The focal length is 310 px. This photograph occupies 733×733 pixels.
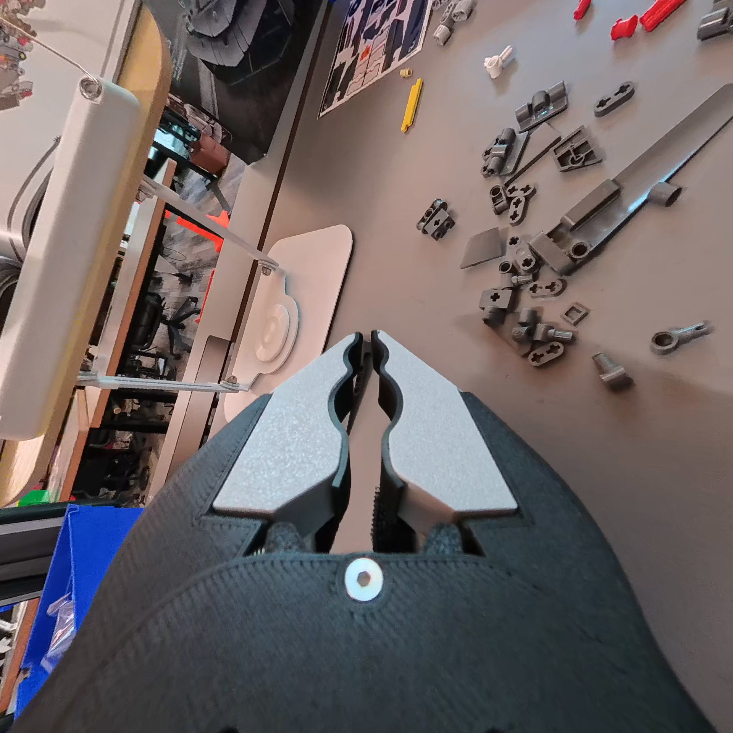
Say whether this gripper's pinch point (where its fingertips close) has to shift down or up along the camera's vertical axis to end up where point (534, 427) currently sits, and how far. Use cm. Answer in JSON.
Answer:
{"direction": "down", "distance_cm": 4.4}

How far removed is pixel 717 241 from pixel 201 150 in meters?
4.35

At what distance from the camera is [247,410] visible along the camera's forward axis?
0.09 metres

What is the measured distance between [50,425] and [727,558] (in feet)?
1.08

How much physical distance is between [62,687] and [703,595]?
0.540 feet

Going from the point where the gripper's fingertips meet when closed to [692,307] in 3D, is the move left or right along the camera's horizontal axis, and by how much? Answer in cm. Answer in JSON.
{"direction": "right", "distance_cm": 12.3}

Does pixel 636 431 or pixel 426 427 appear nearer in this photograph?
pixel 426 427

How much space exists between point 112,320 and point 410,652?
76.91 inches

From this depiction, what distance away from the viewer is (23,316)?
16.4 centimetres

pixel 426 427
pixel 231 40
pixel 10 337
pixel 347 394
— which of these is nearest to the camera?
pixel 426 427

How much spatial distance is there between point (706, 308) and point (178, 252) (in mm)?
5175

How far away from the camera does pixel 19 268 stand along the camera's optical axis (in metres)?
0.17

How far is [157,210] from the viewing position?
1.36 metres

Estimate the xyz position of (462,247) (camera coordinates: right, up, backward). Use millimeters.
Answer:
(60, 75, -193)

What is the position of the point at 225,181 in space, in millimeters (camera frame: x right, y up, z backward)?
(-1566, 2055, -3424)

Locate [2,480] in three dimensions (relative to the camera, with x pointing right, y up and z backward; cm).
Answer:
(-22.5, -7.0, -19.0)

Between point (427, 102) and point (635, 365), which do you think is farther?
point (427, 102)

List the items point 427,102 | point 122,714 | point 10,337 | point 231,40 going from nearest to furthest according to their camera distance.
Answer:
point 122,714, point 10,337, point 427,102, point 231,40

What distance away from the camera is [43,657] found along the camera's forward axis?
0.41m

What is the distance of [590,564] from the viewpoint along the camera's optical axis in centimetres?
5.4

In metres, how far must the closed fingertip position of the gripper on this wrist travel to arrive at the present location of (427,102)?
0.22

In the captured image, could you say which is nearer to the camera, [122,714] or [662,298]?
[122,714]

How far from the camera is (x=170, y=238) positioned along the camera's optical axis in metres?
4.69

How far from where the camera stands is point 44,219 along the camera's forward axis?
163mm

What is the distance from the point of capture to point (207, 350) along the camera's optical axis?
47.7 centimetres

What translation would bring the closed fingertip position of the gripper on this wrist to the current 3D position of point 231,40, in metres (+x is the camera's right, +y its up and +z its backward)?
(-0.178, 0.414, -0.253)

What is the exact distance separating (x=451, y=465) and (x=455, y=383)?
0.11 m
